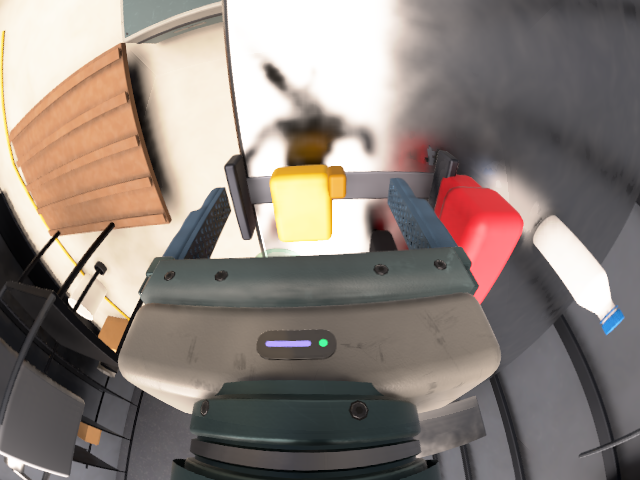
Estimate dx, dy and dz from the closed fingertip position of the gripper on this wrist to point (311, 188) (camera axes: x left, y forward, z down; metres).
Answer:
(-0.003, 0.006, -0.004)

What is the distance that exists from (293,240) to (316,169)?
60mm

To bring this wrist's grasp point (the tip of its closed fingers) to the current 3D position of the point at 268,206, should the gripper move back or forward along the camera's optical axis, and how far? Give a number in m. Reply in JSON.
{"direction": "forward", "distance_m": 0.063}

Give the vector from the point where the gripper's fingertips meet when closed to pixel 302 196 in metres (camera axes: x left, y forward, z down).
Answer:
(0.004, 0.009, 0.001)

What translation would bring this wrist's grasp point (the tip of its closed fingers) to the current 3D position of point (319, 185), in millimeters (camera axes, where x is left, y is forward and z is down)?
(-8, 4, -6)

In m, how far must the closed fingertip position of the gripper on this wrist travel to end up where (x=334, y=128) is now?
0.063

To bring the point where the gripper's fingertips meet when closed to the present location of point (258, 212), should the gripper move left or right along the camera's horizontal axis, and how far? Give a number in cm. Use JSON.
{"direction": "left", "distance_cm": 5.1}

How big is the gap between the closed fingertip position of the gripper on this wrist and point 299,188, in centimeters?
0.9

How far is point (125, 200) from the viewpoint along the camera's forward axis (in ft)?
3.105

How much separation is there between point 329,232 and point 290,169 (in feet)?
0.190

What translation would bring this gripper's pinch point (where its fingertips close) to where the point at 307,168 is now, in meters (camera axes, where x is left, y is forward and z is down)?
(0.001, 0.011, -0.021)

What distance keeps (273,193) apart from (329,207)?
0.138 ft

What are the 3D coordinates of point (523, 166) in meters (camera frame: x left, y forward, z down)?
(-0.225, 0.193, -0.081)

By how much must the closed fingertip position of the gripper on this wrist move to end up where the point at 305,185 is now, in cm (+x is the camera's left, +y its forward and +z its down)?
(0.2, 0.4, -0.6)

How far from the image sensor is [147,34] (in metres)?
0.466

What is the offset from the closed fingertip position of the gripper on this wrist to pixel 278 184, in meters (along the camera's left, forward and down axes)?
(0.020, 0.003, -0.007)

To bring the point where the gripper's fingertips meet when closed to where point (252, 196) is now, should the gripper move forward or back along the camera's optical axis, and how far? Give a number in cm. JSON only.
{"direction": "forward", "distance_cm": 5.4}

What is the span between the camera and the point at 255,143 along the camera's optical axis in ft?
0.605

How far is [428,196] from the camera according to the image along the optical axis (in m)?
0.219

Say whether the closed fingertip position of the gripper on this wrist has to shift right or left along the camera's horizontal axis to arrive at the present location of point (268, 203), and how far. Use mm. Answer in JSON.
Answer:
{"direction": "left", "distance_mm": 40}
